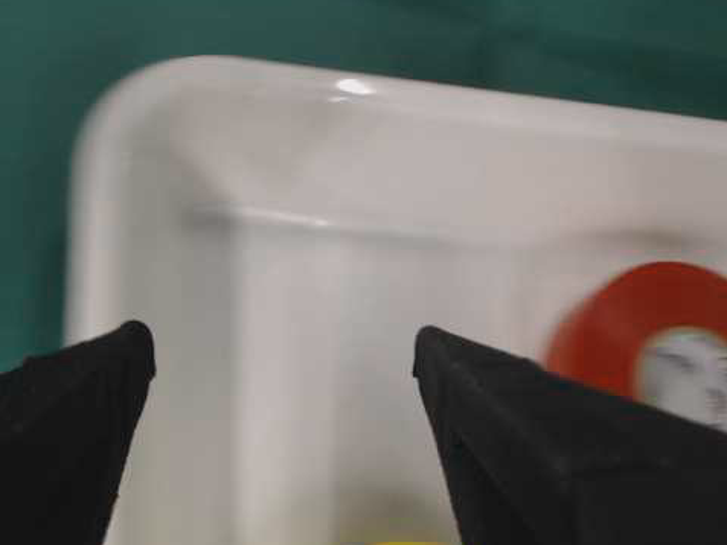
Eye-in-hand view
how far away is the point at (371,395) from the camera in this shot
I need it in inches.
10.3 in.
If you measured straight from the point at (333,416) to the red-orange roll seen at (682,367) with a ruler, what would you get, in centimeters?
9.5 cm.
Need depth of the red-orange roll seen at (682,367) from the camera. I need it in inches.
10.6 in.
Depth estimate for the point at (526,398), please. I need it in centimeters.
11.3 cm.
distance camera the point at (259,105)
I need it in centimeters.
24.2 cm.
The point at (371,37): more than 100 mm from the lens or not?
Yes.
